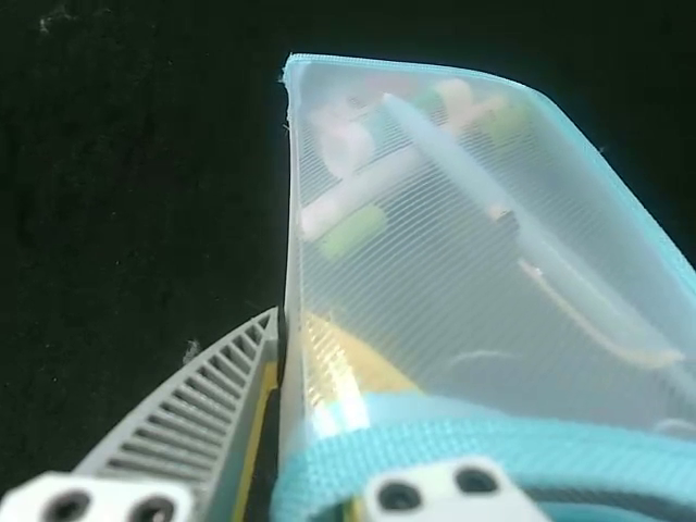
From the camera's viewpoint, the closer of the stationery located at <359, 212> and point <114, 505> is point <114, 505>.
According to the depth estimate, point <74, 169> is 23.6 cm from the camera.
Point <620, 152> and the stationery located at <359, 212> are 14.9 cm apart.
